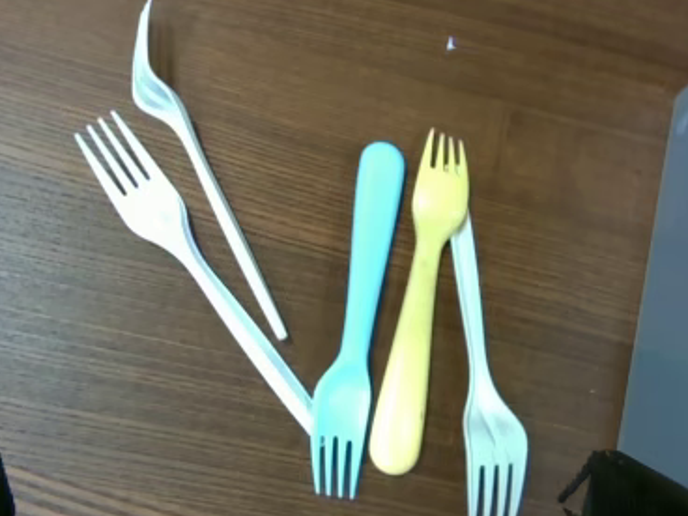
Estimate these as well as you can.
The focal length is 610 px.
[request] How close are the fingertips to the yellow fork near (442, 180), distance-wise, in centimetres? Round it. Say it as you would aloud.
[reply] Twenty-one centimetres.
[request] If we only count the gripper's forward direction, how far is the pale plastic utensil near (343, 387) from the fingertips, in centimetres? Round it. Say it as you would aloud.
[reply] Fourteen centimetres.
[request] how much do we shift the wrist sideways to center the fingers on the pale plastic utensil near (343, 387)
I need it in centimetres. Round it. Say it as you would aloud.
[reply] Right two centimetres.
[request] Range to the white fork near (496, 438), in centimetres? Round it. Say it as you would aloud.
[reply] Twenty-six centimetres.
